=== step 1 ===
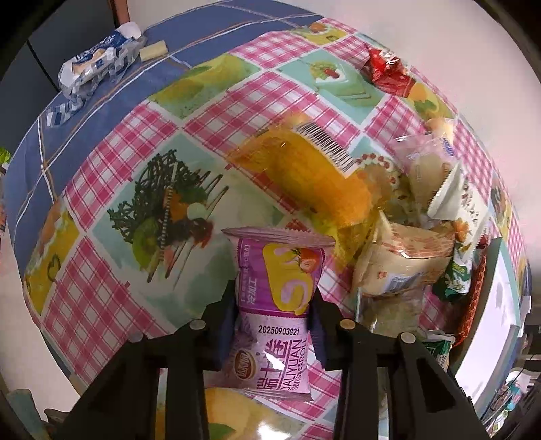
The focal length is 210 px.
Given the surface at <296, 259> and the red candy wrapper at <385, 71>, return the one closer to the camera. Going with the surface at <296, 259>.
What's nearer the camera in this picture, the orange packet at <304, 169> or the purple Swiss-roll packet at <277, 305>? The purple Swiss-roll packet is in front.
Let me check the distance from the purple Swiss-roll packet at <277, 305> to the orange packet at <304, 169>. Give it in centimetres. Around 7.5 cm, point to point.
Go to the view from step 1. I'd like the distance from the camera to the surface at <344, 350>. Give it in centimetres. It's roughly 6.5 cm from the lens.
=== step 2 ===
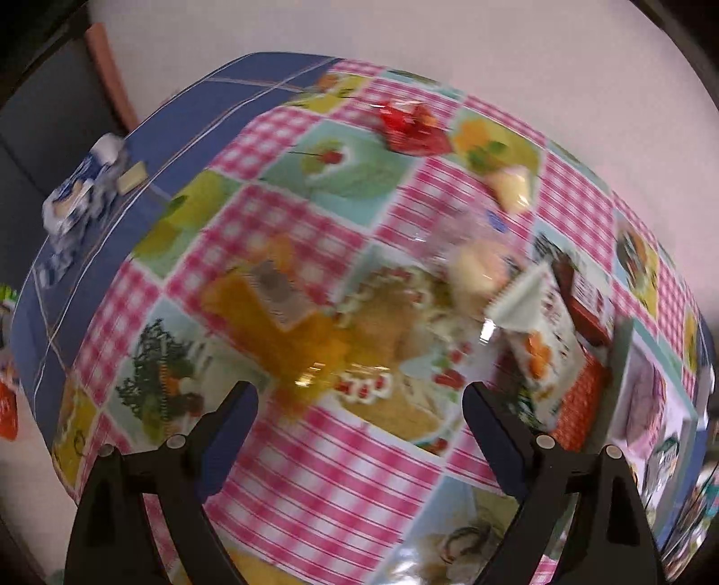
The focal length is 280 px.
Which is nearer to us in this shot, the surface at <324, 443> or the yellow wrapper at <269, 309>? The yellow wrapper at <269, 309> is the nearer one.
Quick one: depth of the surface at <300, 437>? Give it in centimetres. I'd estimate 15.8 cm.
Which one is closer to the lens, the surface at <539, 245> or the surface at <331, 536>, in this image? The surface at <331, 536>.
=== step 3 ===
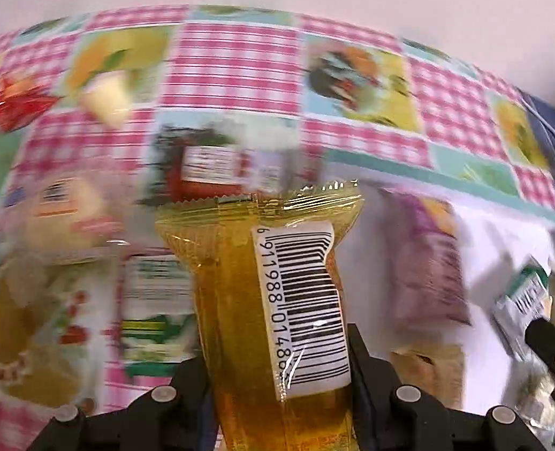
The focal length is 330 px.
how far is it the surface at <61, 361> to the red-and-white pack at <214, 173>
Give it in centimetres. roughly 15.8 cm
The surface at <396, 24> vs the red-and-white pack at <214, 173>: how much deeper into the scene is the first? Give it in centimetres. It's 12.7 cm deeper.
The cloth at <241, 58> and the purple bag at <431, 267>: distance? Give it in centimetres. It's about 24.9 cm.
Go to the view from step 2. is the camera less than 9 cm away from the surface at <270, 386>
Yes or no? No
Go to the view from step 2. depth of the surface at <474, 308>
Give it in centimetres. Depth: 16.0 cm.
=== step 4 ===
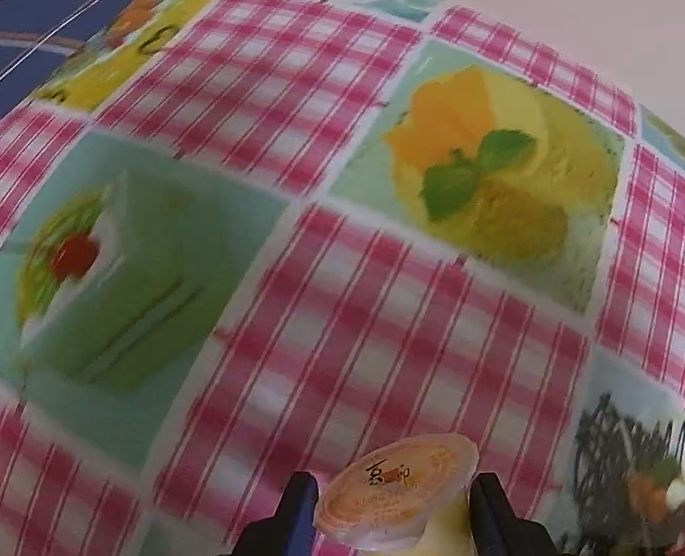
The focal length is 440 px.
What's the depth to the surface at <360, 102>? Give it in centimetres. Roughly 17.1 cm from the viewpoint.
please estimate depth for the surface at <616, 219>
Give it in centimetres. 15.9 cm or so.
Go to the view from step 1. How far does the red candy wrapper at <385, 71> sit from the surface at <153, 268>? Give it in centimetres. About 32.4 cm, straight-line.
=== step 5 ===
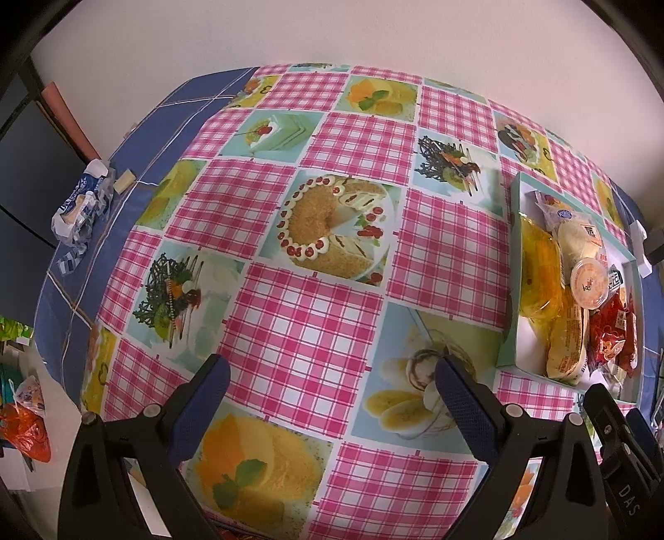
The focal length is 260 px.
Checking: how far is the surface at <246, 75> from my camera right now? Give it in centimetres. It's roughly 37.7 cm from the lens.
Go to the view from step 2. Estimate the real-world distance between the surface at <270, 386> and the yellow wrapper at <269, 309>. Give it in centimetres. It comes to 5.9 cm.
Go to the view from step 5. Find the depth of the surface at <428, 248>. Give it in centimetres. The camera is 22.4 cm from the surface at <428, 248>.
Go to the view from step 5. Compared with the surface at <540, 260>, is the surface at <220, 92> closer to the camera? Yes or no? No
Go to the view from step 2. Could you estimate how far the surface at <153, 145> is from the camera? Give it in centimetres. It's about 24.7 cm away.
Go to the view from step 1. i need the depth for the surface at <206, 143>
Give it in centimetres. Somewhere near 15.3 cm.
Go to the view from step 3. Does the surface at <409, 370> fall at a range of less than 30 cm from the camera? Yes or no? Yes
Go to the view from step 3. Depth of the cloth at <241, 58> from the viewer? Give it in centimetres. It's 28.6 cm away.
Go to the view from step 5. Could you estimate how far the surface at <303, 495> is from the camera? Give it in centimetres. Estimated at 15.3 cm.
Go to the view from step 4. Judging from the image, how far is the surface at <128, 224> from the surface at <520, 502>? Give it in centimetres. About 16.2 cm.
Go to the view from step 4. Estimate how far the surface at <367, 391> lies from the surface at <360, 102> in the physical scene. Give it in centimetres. roughly 11.5 cm
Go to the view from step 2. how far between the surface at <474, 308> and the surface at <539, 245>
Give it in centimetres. They're about 12.7 cm apart.
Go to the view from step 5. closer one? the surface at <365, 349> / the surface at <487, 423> The surface at <487, 423> is nearer the lens.
